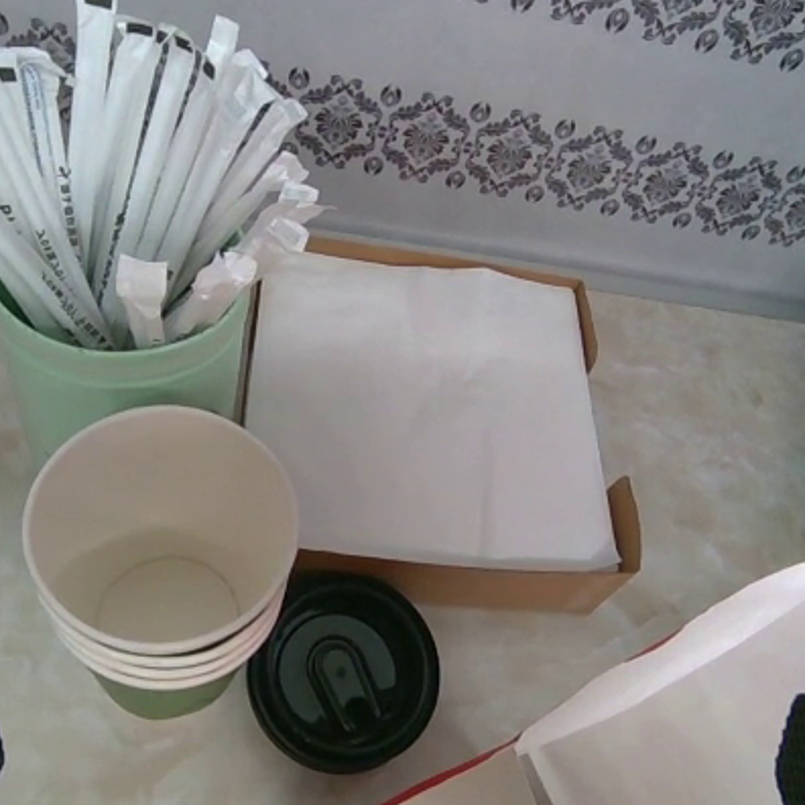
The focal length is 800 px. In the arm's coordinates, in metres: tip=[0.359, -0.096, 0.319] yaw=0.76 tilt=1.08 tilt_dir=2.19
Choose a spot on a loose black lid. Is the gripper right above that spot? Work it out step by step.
Loose black lid: pixel (342, 673)
Where the gripper would land: below the image
Error right in the image ≈ 0.051 m
Error up in the image ≈ 0.102 m
Image right, in the arm's axes = (cos(yaw), sin(yaw)) = (cos(0.76), sin(0.76)) = (0.725, 0.689)
Image up, in the arm's axes = (-sin(yaw), cos(yaw)) = (-0.689, 0.725)
Move = error right × image right + error up × image up = 0.051 × (0.725, 0.689) + 0.102 × (-0.689, 0.725) = (-0.033, 0.109) m
Goal = tip + move = (0.359, -0.096) + (-0.033, 0.109) = (0.326, 0.013) m
Length of the move = √((-0.033)² + 0.109²) = 0.114 m
Lined up (within 0.02 m)? 0.114 ≥ 0.02, so no
